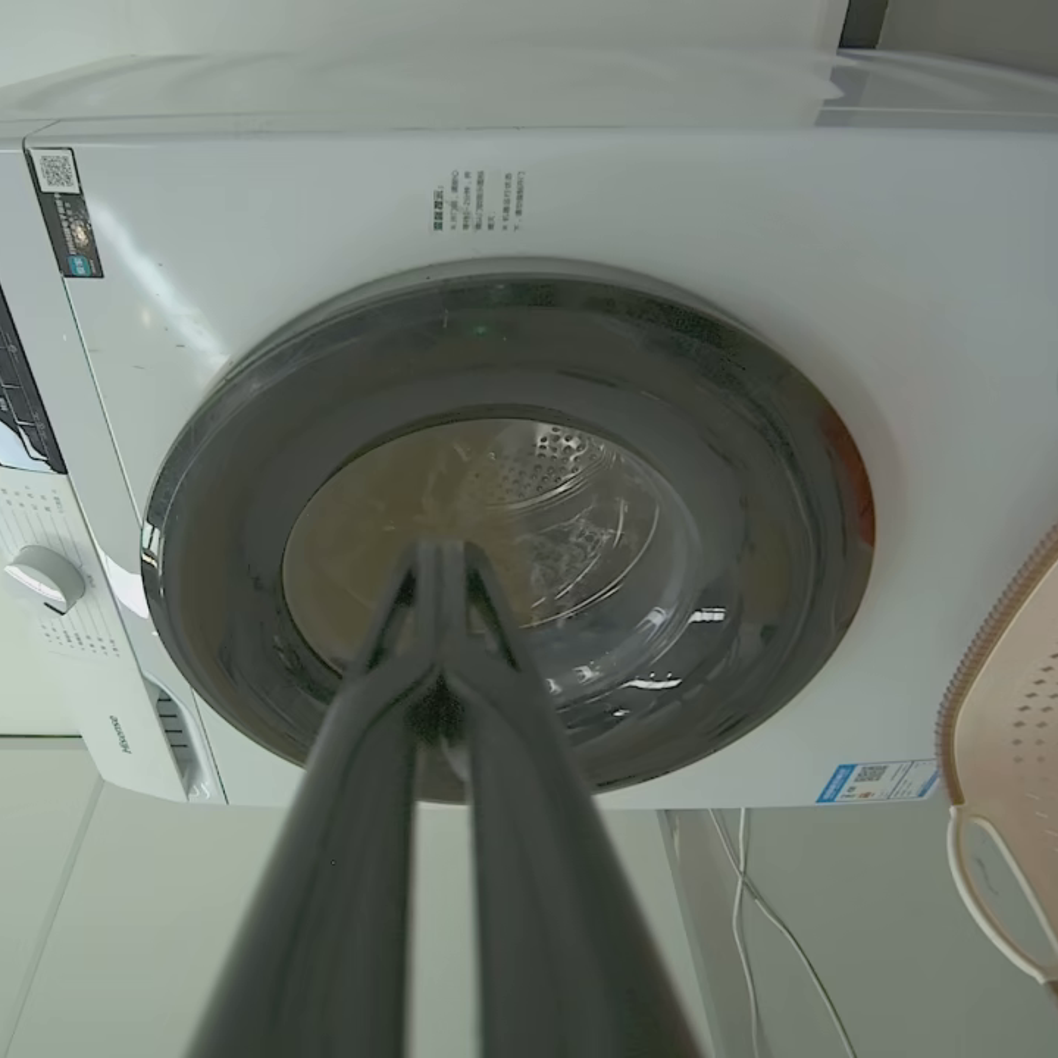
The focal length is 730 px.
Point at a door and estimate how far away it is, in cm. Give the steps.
Pixel: (760, 485)
Edge pixels: (151, 491), (870, 553)
Size in pixels = sqrt((870 - 151)^2 + (553 - 491)^2) = 722 px
Actual size: about 45.1 cm
Distance = focal length * actual size / size in pixels = 730 * 45.1 / 722 = 45.6 cm
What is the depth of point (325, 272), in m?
0.39
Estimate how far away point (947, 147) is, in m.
0.35
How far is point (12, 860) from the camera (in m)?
1.28
